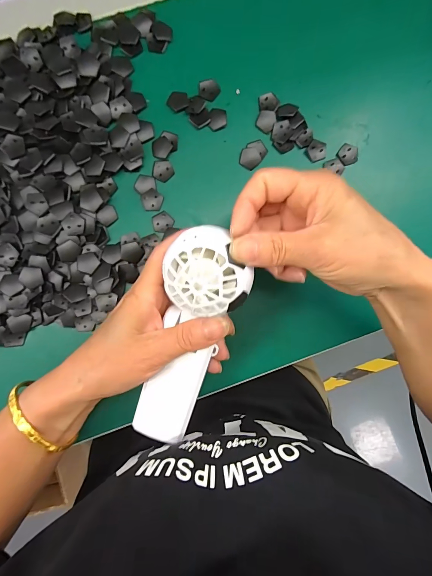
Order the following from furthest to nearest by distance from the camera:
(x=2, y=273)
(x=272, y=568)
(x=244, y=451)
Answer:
(x=2, y=273) → (x=244, y=451) → (x=272, y=568)

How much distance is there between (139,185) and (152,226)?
0.04m

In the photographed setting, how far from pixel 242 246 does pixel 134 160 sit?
14.6cm

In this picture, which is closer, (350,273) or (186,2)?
(350,273)

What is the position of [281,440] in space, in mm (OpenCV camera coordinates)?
(43, 101, 202)

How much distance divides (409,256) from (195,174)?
0.18m

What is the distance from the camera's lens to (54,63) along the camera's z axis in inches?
10.13

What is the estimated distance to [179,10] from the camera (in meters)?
0.27

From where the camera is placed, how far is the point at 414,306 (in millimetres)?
201

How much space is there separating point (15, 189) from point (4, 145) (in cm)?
3.4

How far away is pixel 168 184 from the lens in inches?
10.78

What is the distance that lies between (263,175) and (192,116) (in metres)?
0.13

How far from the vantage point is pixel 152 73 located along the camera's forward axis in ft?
0.89

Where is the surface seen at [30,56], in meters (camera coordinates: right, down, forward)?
(-0.156, -0.195, 0.256)

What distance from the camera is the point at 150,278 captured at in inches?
8.63

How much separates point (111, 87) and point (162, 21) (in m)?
0.08

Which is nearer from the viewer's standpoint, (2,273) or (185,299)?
(185,299)

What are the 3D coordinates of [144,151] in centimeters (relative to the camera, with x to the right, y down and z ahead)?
(-6.3, -12.0, 26.9)

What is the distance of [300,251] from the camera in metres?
0.18

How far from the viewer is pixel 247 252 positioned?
0.618 ft

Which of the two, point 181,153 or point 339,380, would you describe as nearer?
point 181,153

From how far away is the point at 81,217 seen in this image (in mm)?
256

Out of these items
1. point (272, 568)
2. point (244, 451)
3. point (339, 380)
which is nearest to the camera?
point (272, 568)
